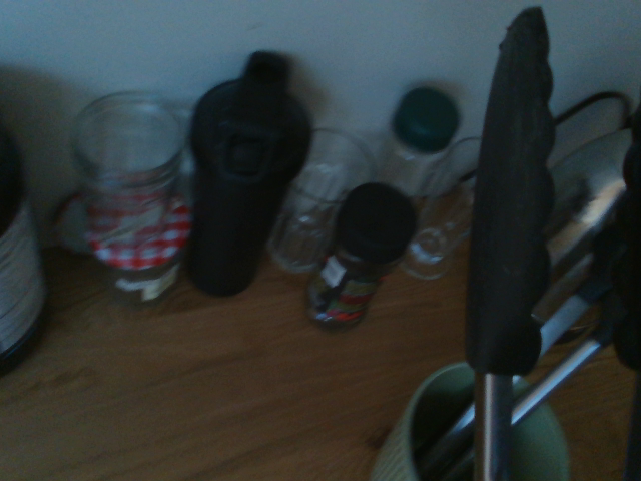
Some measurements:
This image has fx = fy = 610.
> Let me check the distance from the spot at pixel (459, 271) to the spot at pixel (456, 333). (in inches) Just the number.
3
> Give me the depth of the spot at pixel (456, 333). (in inches) Just the number.
25
> What depth would a depth sensor at the camera report for the spot at pixel (459, 271) in inches? Just the number.
27
> So how far away from us is the spot at pixel (597, 368) in this picture in inches? Just the number.
26
